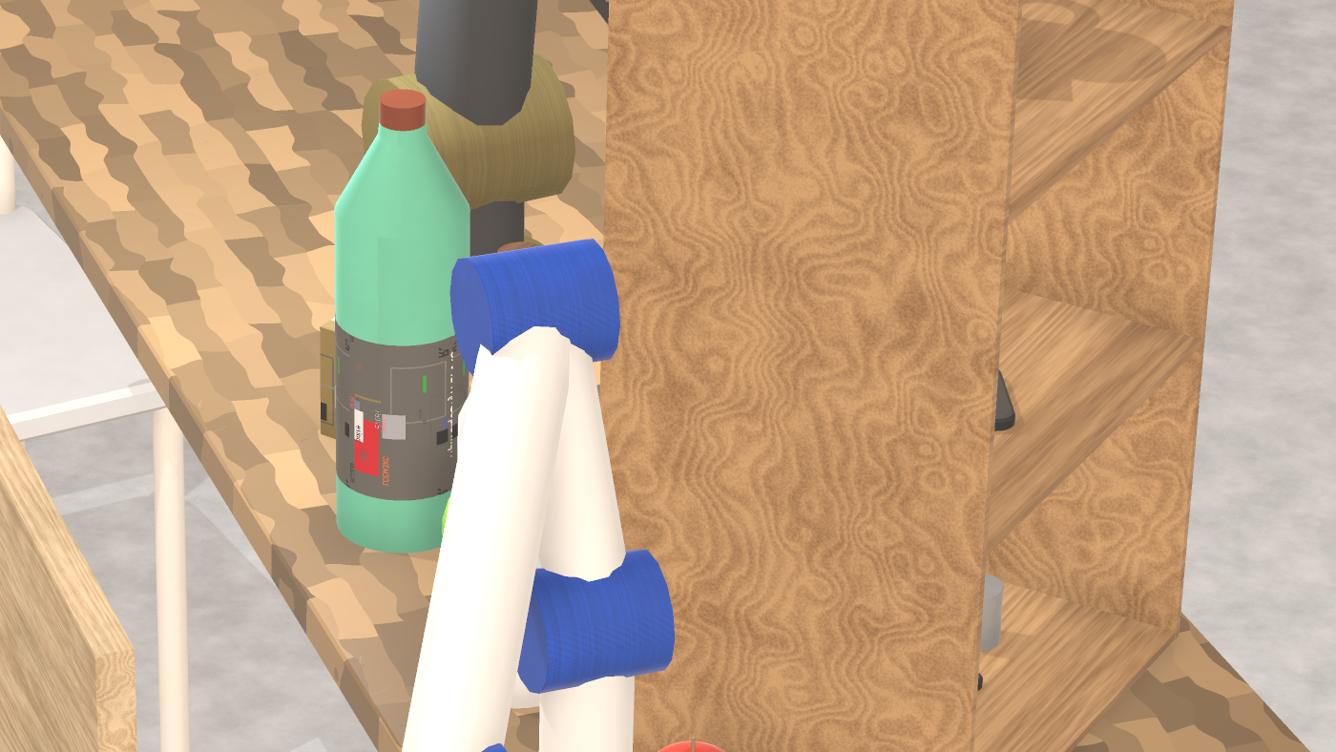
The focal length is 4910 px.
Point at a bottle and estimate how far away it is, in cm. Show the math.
Position in the image: (397, 336)
Opposite edges: (402, 89), (402, 553)
Span in pixels = 553 − 89 = 464 px
Actual span ≈ 31.8 cm
Distance = focal length × actual span / span in pixels = 4910 × 31.8 / 464 = 336.5 cm
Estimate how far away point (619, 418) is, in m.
2.931
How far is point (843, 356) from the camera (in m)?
2.832
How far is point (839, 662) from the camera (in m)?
2.924
